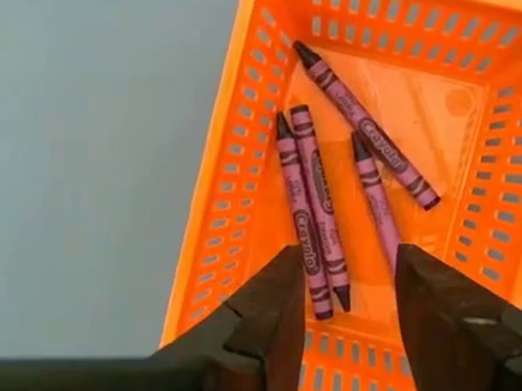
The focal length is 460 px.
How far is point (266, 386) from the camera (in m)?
0.052
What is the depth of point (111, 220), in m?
0.215
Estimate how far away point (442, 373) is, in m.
0.077
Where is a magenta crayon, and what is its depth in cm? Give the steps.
Position in the image: (289, 155)
Opposite edges: (279, 113), (326, 318)
Apparent span = sqrt((326 - 279)^2 + (318 - 113)^2) = 210 px
True span ≈ 9.2 cm
Depth = focal length * true span / apparent span = 460 * 9.2 / 210 = 20.2 cm
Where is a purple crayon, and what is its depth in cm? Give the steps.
Position in the image: (320, 72)
Opposite edges: (294, 41), (433, 205)
Apparent span = sqrt((433 - 294)^2 + (205 - 41)^2) = 215 px
True span ≈ 9.1 cm
Depth = focal length * true span / apparent span = 460 * 9.1 / 215 = 19.5 cm
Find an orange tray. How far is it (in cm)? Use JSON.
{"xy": [460, 58], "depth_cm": 18.3}
